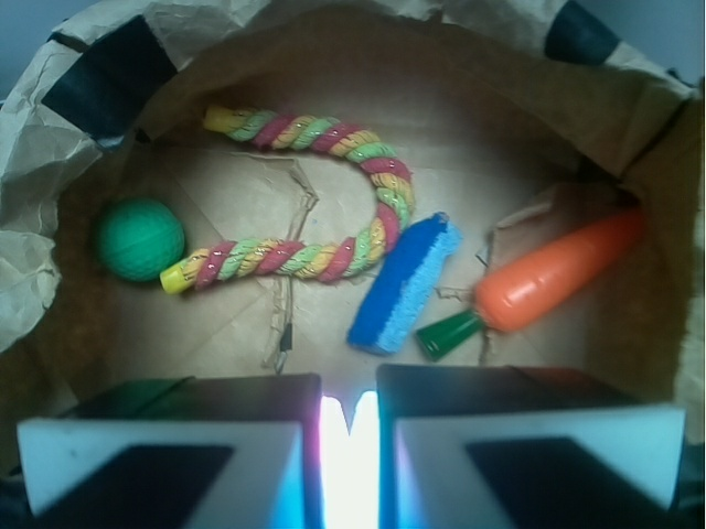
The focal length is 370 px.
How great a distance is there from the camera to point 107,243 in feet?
0.524

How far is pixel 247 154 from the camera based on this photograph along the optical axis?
19.7 cm

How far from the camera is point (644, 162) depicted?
11.9 centimetres

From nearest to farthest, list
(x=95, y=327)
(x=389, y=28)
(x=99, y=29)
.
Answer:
1. (x=99, y=29)
2. (x=389, y=28)
3. (x=95, y=327)

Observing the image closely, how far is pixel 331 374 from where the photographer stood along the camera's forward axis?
0.188 metres

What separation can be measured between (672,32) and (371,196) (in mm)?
234

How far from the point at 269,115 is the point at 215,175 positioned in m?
0.044

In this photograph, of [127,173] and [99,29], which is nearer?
[99,29]

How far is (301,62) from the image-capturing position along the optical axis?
6.58 inches

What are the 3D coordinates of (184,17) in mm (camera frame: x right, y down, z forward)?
(-49, -82, 111)

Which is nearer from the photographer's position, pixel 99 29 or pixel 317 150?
pixel 99 29

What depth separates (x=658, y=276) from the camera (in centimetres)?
15.1

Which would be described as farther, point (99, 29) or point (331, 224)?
point (331, 224)

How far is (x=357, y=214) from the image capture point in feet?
0.645

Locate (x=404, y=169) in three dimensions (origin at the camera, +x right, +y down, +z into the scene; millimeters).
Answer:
(35, -52, 187)

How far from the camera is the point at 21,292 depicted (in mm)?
93

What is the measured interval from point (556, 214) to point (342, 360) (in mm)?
136

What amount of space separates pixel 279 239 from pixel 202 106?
0.078m

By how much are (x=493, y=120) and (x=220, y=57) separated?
134 millimetres

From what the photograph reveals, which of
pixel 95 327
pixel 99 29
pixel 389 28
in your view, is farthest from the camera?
pixel 95 327

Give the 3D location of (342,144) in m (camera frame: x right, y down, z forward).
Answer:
(0.004, -0.065, 0.187)

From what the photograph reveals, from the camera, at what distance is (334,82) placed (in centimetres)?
17.9

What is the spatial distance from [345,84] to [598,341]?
185 mm
